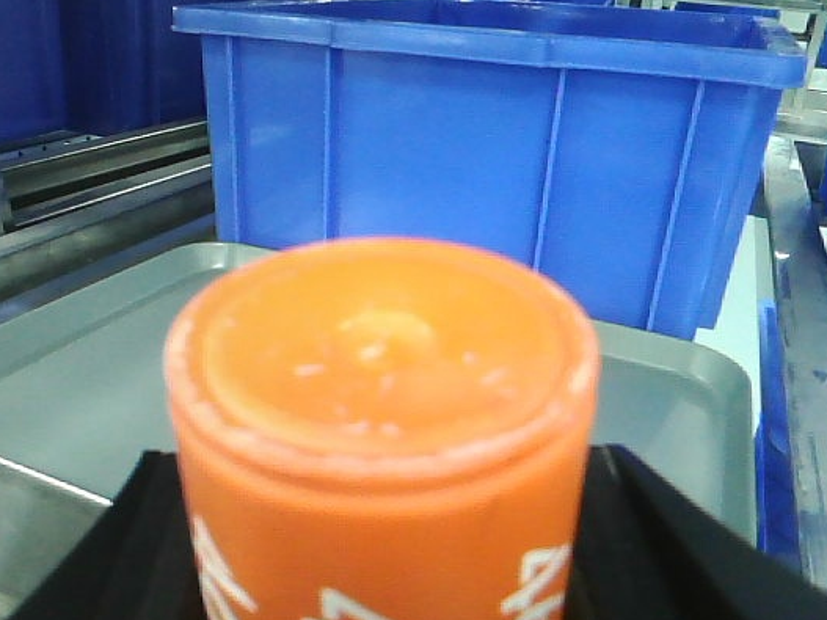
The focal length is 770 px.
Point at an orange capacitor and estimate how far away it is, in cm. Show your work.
Pixel: (382, 393)
Edges: (179, 464), (586, 464)
Span in pixels = 586 − 179 = 407 px
Real span ≈ 4.2 cm
Distance from the camera = focal length × real span ÷ span in pixels = 770 × 4.2 ÷ 407 = 7.9 cm
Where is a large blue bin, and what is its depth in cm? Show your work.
Pixel: (499, 143)
Edges: (203, 68), (757, 186)
Span in pixels = √((757 − 203)² + (186 − 68)²) = 566 px
Real span ≈ 33.3 cm
Distance from the camera = focal length × real span ÷ span in pixels = 770 × 33.3 ÷ 566 = 45.3 cm
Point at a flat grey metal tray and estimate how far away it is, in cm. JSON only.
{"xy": [30, 393], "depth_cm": 37.4}
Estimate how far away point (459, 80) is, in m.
0.431
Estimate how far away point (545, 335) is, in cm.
8.6
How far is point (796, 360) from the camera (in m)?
0.403
